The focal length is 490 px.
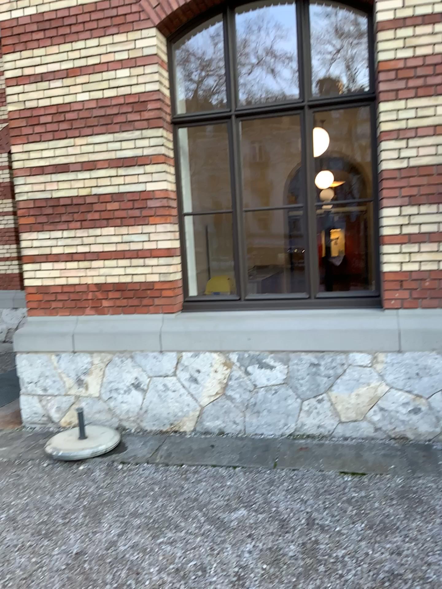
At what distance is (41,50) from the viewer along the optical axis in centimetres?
423

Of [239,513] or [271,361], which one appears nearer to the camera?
[239,513]

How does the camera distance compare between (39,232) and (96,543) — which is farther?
(39,232)

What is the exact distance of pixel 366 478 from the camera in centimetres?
320

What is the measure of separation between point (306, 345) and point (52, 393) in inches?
91.4

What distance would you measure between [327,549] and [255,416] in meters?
1.54

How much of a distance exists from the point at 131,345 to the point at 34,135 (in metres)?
2.04

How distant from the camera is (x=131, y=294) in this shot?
169 inches

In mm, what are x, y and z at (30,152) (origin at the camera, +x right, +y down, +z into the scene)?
(-1688, -1210, 4328)

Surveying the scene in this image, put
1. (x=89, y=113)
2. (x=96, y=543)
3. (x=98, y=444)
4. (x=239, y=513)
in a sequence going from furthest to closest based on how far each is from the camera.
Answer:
(x=89, y=113), (x=98, y=444), (x=239, y=513), (x=96, y=543)

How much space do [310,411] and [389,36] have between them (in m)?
2.90

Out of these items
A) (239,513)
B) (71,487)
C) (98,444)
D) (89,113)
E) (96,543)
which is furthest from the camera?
(89,113)

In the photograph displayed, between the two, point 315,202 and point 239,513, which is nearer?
point 239,513

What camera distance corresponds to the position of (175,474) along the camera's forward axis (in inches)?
136

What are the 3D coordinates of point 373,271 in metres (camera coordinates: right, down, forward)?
(1.22, -0.13, 3.89)

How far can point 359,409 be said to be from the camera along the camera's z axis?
3811mm

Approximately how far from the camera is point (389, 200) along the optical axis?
3.71 meters

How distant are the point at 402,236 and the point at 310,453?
1769 millimetres

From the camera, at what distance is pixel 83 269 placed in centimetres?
434

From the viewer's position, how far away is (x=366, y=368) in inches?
148

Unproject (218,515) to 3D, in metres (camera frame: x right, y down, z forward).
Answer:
(-0.01, 1.35, 2.90)

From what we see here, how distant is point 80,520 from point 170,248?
221cm

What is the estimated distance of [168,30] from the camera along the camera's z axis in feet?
13.2
